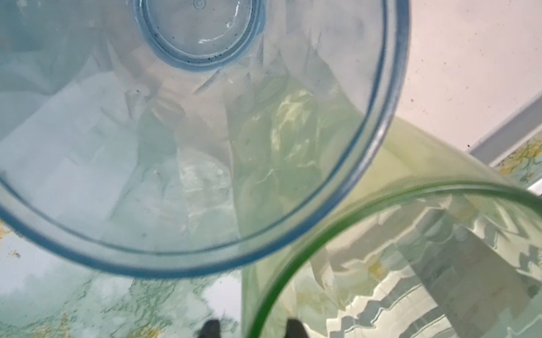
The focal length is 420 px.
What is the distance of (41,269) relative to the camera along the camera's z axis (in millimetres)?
241

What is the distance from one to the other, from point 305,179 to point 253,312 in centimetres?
3.3

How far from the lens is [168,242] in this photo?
83mm

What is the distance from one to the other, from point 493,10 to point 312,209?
0.614ft

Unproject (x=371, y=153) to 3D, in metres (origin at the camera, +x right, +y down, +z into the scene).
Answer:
(0.018, -0.003, 0.079)

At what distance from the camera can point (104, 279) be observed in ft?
0.815

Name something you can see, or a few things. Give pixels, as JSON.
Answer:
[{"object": "blue tumbler", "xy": [150, 15]}]

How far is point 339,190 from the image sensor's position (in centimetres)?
8.0

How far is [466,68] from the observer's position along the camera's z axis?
0.222 m

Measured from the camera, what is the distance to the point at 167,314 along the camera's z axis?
0.862 feet

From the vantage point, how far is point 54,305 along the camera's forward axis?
0.251 m

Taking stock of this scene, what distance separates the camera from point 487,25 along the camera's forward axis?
0.701ft

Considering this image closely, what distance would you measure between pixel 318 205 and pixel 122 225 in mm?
38

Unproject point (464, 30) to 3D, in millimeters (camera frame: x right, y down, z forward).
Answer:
(99, -68, 213)
